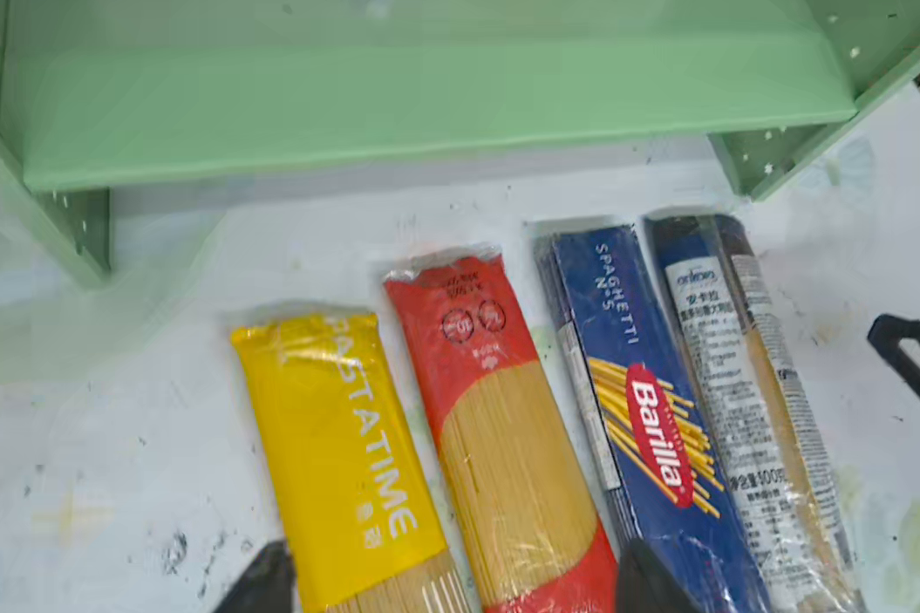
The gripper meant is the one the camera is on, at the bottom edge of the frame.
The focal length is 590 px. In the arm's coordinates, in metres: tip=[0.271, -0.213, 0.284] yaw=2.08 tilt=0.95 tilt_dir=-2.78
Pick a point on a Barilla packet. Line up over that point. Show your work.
Barilla packet: pixel (649, 434)
Spot straight below the gripper: (368, 569)
Gap right in the image ~ 0.169 m
Gap up in the image ~ 0.069 m
Image right, in the arm's axes = (cos(yaw), sin(yaw)) = (cos(2.08), sin(2.08)) = (-0.487, 0.873)
Image up, in the arm's axes = (-sin(yaw), cos(yaw)) = (-0.873, -0.487)
Move = gap right * image right + gap up * image up = 0.169 * (-0.487, 0.873) + 0.069 * (-0.873, -0.487) = (-0.143, 0.114) m
Target = tip + move = (0.271, -0.213) + (-0.143, 0.114) = (0.128, -0.099) m
Length of the move = sqrt((-0.143)**2 + 0.114**2) = 0.183 m
Lined up before the move (within 0.02 m)? 0.183 >= 0.02, so no
